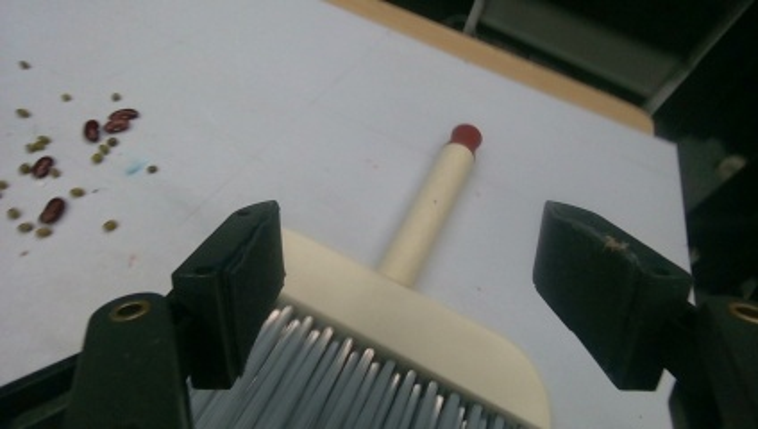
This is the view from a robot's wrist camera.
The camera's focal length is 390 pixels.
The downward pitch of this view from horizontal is 51 degrees.
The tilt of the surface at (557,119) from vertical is 90 degrees.
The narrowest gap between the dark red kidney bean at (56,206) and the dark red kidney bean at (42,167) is 2.0 cm.
